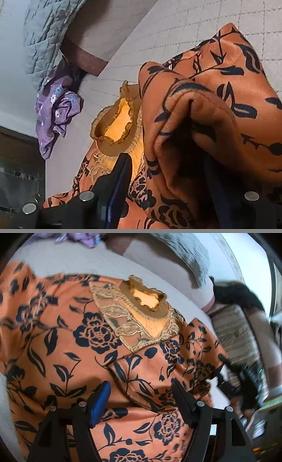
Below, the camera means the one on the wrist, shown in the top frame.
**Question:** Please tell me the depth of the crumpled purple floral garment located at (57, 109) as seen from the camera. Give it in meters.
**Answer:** Approximately 0.592 meters.

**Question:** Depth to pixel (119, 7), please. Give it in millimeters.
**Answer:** 457 millimeters, roughly.

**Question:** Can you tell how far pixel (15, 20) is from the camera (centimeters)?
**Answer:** Somewhere near 70.5 centimeters.

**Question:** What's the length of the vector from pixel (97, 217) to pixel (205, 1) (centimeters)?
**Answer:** Around 30.9 centimeters, point to point.

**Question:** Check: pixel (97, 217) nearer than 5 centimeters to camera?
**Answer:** no

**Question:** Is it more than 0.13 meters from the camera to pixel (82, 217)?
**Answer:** no

